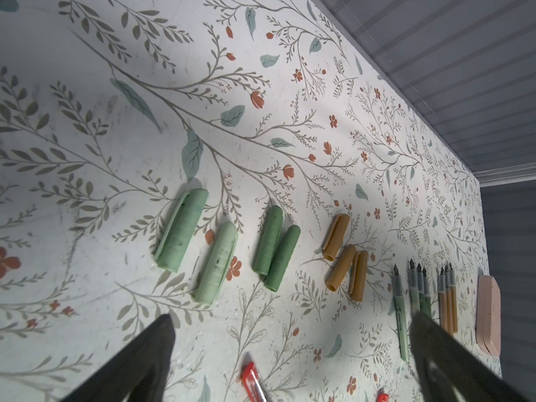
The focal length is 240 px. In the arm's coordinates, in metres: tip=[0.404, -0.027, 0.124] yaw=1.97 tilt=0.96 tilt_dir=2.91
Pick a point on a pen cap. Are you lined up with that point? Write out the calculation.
Pen cap: at (338, 227)
Going straight down, the gripper lands at: (202, 295)
Gap right in the image ≈ 0.152 m
Gap up in the image ≈ 0.055 m
Image right, in the arm's axes = (cos(yaw), sin(yaw)) = (cos(1.97), sin(1.97)) = (-0.389, 0.921)
Image up, in the arm's axes = (-sin(yaw), cos(yaw)) = (-0.921, -0.389)
Move = gap right × image right + gap up × image up = 0.152 × (-0.389, 0.921) + 0.055 × (-0.921, -0.389) = (-0.110, 0.119) m
New position = tip + move = (0.404, -0.027) + (-0.110, 0.119) = (0.294, 0.092) m
Distance to move = √((-0.110)² + 0.119²) = 0.162 m
Lined up (within 0.02 m)? 0.162 ≥ 0.02, so no
